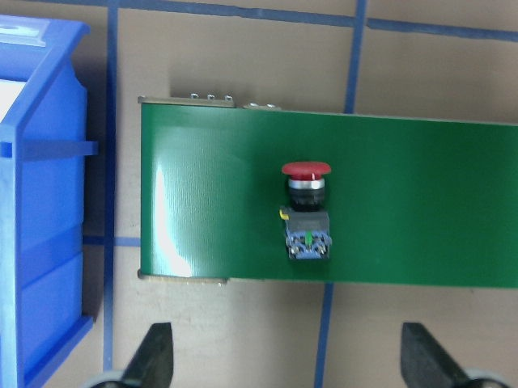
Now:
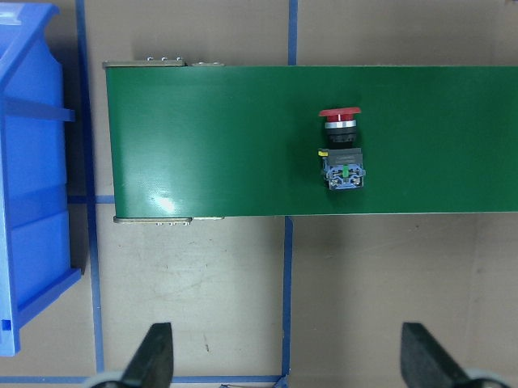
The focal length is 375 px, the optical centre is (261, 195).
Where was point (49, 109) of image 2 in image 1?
[70, 145]
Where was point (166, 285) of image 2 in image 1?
[187, 340]
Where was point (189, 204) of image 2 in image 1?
[226, 263]
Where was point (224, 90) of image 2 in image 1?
[277, 137]
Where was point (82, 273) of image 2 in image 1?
[94, 321]
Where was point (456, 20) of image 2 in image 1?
out of view
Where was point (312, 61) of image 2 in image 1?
[370, 102]
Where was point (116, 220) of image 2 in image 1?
[140, 275]
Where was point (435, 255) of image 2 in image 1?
[488, 323]
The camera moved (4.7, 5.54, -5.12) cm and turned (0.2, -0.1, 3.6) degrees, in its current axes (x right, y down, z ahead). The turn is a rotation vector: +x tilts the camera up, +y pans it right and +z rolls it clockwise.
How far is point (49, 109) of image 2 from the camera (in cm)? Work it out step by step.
Match in image 1: (70, 145)
Lens distortion: small
Corrected for the turn = (70, 145) rotated by (-0.2, 0.1, -3.6) degrees = (68, 158)
Disparity in y = 158 - 109 = 49 px
Pixels from centre = 158 - 195 = -37 px
Depth = (focal length * move down - pixels from centre * move ahead) / disparity = (375 * 5.54 - (-37) * (-5.12)) / 49 = (2077.5 - 189.44) / 49 = 1888.06 / 49 = 38.5 cm
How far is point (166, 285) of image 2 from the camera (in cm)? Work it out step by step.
Match in image 1: (187, 340)
Lens distortion: small
Corrected for the turn = (187, 340) rotated by (-0.2, 0.1, -3.6) degrees = (197, 346)
Disparity in y = 346 - 285 = 61 px
Pixels from centre = 346 - 195 = 151 px
Depth = (focal length * move down - pixels from centre * move ahead) / disparity = (375 * 5.54 - 151 * (-5.12)) / 61 = (2077.5 - (-773.12)) / 61 = 2850.62 / 61 = 46.7 cm
